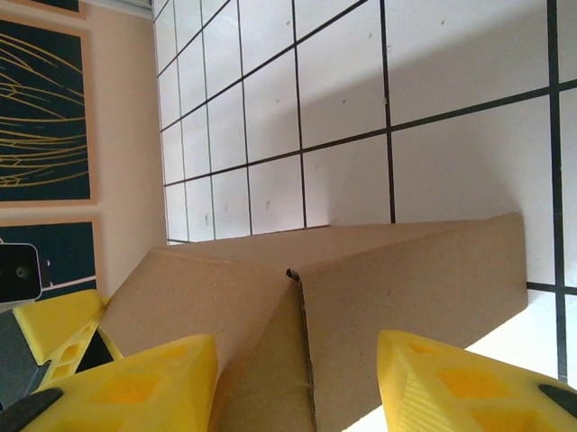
Which direction and how far sideways to align the fingertips with the box at pixel (406,288)?
Answer:
Right: 0.040 metres.
Could you estimate how far the box at pixel (406,288) is from the camera?
Answer:
0.128 metres.
